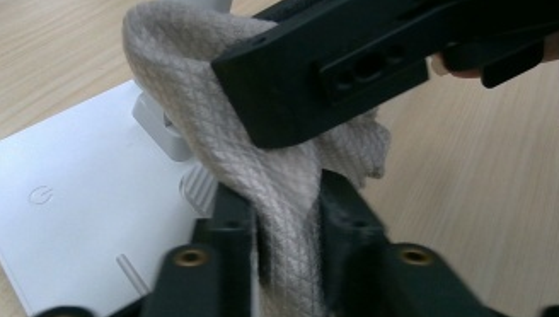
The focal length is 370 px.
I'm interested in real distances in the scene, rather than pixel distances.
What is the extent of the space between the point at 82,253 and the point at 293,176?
0.362ft

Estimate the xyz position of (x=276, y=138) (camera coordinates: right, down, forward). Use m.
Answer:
(-0.001, -0.004, 0.071)

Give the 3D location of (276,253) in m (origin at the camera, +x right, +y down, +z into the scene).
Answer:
(-0.001, 0.021, 0.082)

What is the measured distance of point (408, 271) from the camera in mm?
64

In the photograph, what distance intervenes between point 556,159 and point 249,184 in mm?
249

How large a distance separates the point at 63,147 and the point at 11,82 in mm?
85

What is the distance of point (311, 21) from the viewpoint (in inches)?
2.43

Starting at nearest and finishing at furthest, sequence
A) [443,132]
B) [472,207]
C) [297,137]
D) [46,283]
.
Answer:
1. [297,137]
2. [46,283]
3. [472,207]
4. [443,132]

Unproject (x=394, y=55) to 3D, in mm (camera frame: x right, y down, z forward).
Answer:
(21, -19, 71)

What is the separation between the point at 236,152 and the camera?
84 millimetres

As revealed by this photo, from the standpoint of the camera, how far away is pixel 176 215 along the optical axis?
0.536 ft

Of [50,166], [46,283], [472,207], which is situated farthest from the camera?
[472,207]

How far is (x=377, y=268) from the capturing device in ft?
0.232

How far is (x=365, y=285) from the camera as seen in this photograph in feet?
0.240

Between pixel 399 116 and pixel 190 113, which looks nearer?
pixel 190 113

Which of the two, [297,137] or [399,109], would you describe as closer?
[297,137]

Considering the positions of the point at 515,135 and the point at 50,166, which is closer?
the point at 50,166

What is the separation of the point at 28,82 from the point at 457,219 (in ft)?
0.879

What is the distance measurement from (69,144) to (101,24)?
0.431 ft

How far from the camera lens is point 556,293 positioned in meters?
0.189

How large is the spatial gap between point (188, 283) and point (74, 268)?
0.365 feet

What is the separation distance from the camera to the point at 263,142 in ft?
0.243

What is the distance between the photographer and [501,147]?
0.821 ft
